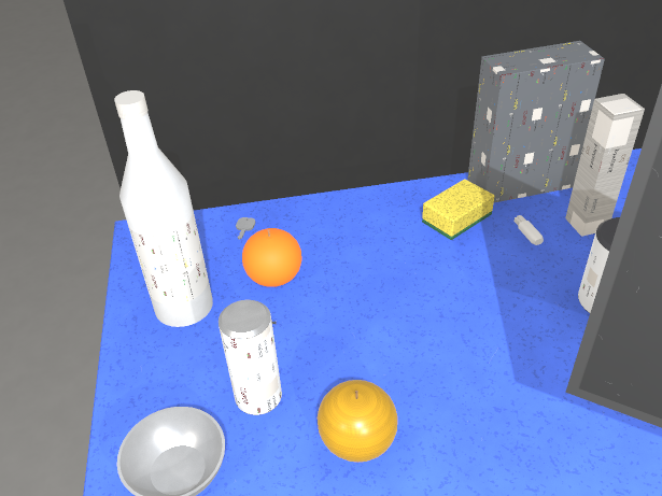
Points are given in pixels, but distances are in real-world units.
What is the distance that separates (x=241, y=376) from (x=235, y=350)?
4.0 cm

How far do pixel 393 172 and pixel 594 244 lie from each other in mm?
496

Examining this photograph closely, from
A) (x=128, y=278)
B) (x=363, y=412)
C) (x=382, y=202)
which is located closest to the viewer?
(x=363, y=412)

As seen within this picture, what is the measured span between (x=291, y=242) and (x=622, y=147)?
43.5 centimetres

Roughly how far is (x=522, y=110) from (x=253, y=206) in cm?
41.3

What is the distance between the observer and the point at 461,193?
0.966m

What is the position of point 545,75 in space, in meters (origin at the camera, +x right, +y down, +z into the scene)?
(0.280, -0.225, 0.881)

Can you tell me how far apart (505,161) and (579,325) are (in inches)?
10.42

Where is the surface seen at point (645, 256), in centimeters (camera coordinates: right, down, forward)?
(20.9, 0.6, 45.0)

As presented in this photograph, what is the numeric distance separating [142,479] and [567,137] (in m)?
0.718

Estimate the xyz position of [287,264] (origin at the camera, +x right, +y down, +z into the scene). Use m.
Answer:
(-0.055, 0.021, 0.844)

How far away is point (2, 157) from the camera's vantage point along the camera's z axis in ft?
8.374

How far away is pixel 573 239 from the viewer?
93.4 cm

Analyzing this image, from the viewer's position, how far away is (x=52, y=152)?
256.7 cm

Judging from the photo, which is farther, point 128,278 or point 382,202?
point 382,202

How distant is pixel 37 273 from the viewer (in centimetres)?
203.0

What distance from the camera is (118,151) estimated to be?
1092 mm

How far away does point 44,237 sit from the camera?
2166 mm

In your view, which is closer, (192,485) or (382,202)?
(192,485)

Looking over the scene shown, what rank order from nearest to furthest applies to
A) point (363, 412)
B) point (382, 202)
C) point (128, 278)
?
point (363, 412) < point (128, 278) < point (382, 202)

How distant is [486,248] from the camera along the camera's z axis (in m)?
0.927

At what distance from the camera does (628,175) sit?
104.1 centimetres
